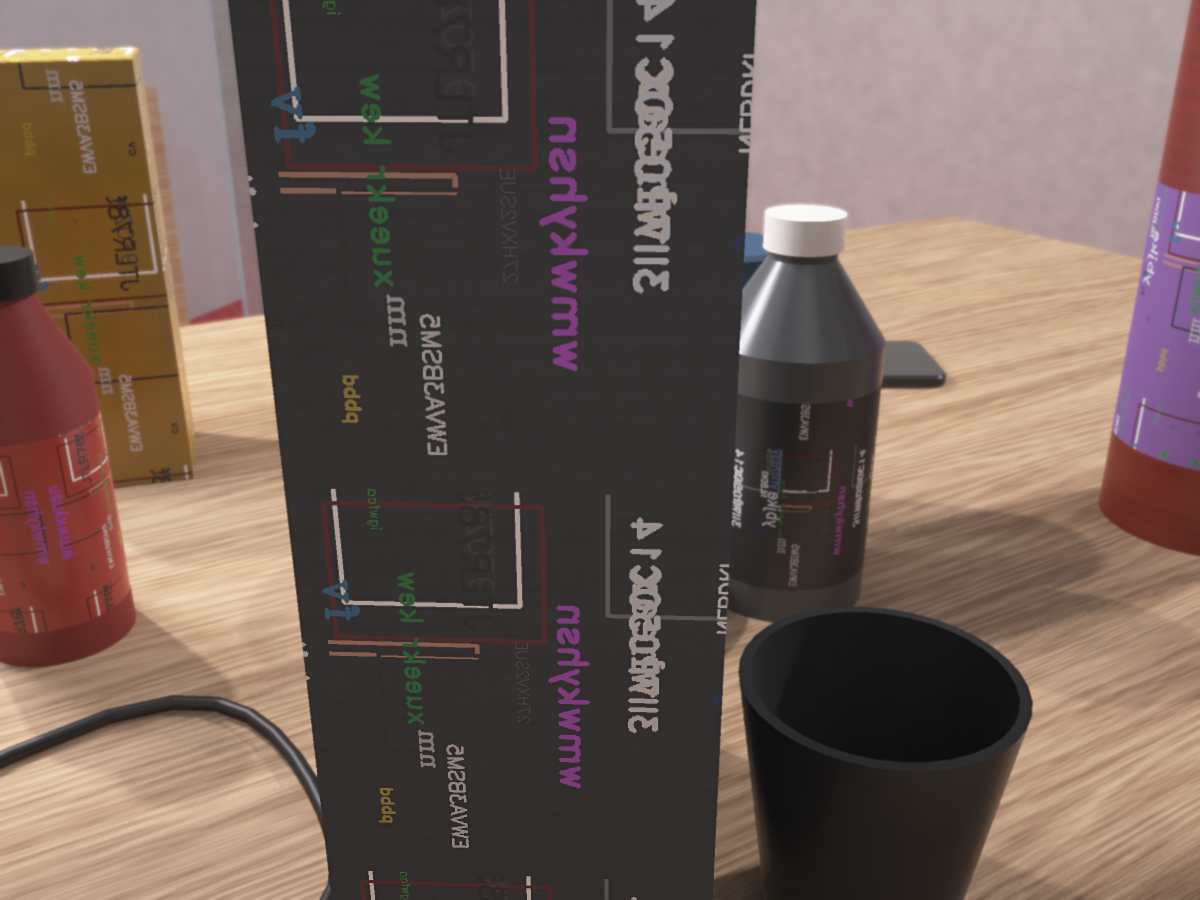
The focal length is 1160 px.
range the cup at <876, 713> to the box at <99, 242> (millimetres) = 408
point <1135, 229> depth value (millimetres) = 3707
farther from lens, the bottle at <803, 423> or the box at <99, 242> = box
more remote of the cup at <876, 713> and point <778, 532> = point <778, 532>
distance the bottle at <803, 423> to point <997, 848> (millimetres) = 159
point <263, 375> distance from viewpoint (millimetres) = 737
